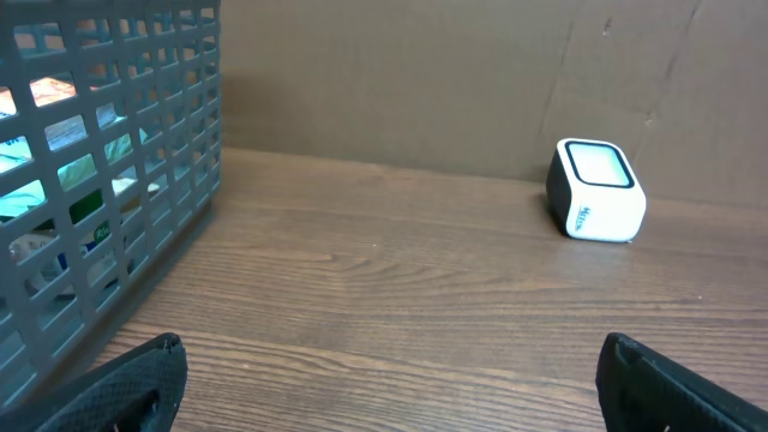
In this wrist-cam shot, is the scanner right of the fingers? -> Yes.
